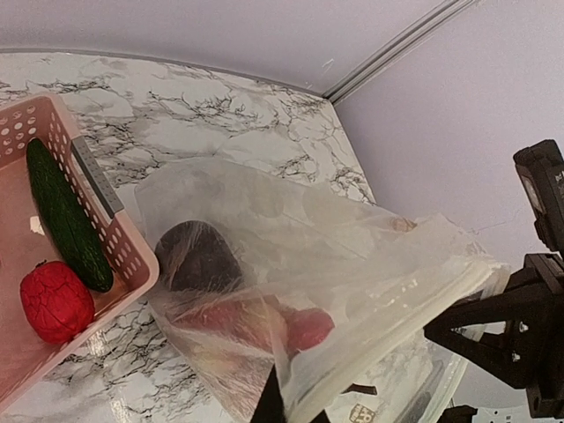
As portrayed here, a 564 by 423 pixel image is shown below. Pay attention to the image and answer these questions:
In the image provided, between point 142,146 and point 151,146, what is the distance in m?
0.01

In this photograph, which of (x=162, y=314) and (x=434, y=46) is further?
(x=434, y=46)

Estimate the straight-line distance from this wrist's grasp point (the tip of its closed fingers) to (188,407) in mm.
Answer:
241

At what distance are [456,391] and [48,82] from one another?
3.290 ft

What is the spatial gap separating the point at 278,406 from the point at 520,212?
24.20 inches

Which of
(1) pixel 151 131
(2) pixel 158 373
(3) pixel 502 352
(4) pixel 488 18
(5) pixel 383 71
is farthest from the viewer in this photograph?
(5) pixel 383 71

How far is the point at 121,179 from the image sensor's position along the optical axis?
30.6 cm

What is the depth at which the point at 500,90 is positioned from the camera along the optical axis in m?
0.46

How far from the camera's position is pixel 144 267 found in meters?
0.22

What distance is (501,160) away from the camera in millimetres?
482

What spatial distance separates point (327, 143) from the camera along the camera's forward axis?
2.026ft

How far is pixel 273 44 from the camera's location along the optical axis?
50.1 centimetres

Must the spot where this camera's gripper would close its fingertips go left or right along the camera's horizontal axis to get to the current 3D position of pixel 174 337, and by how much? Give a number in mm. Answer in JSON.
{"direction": "left", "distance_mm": 109}

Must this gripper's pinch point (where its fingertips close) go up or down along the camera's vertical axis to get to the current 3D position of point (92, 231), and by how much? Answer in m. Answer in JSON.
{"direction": "up", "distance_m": 0.040}

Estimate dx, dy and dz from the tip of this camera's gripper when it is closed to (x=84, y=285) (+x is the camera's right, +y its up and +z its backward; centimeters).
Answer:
(-17.2, -0.5, -11.3)

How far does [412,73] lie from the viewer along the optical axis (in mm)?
588

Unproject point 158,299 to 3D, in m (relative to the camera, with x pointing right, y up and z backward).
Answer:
(-0.127, -0.080, -0.266)

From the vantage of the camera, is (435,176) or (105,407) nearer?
(105,407)

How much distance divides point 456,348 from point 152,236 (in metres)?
0.29

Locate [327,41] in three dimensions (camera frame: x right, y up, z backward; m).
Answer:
(0.082, 0.360, -0.536)

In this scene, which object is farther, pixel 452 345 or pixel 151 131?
pixel 151 131

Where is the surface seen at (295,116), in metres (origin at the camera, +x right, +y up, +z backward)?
(0.016, 0.203, -0.579)

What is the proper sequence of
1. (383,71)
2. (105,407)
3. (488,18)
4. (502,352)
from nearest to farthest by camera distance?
(502,352)
(105,407)
(488,18)
(383,71)

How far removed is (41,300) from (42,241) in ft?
0.29

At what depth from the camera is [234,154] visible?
43.4cm

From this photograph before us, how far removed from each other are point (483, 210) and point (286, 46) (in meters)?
0.51

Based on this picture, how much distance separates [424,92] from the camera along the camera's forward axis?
1.891 feet
